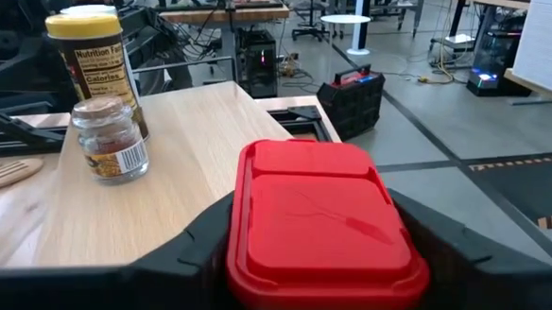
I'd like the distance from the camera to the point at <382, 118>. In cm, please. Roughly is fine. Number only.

231

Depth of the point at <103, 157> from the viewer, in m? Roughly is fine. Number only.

0.22

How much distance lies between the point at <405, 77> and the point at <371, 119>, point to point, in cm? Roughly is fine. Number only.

124

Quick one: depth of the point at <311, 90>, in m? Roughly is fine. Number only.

2.80

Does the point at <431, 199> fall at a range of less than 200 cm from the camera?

Yes

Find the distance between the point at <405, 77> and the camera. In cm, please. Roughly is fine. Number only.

302

